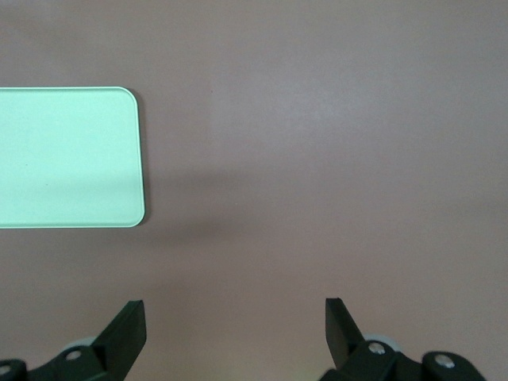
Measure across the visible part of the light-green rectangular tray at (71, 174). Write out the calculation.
Real size ≈ 26.9 cm
Edge pixels: (72, 87), (72, 227)
Size in pixels = 227 - 87 = 140 px
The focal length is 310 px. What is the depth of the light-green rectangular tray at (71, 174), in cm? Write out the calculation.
Depth = focal length × real size / size in pixels = 310 × 26.9 / 140 = 59.6 cm
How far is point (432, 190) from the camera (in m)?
0.598
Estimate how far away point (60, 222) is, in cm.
60.7
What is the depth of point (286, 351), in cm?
66.0
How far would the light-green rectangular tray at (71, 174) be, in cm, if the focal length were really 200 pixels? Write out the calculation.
Depth = focal length × real size / size in pixels = 200 × 26.9 / 140 = 38.4 cm
